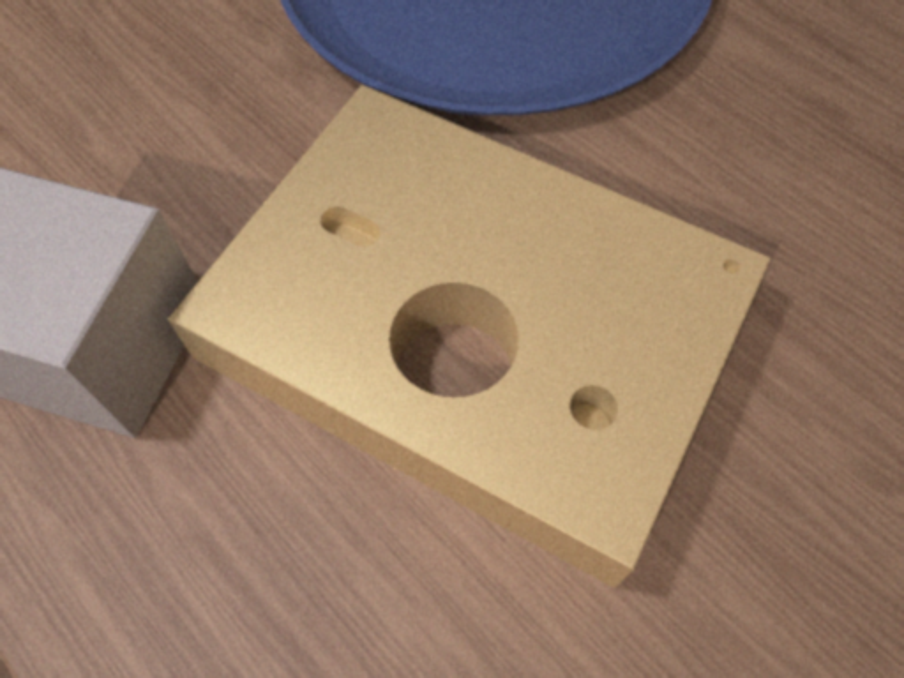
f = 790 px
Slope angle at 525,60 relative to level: 0 degrees
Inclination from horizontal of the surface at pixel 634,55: 20 degrees
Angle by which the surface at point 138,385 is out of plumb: 0 degrees
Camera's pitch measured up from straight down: 28 degrees
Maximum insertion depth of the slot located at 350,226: 1.1 centimeters
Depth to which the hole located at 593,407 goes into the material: 1.7 centimeters
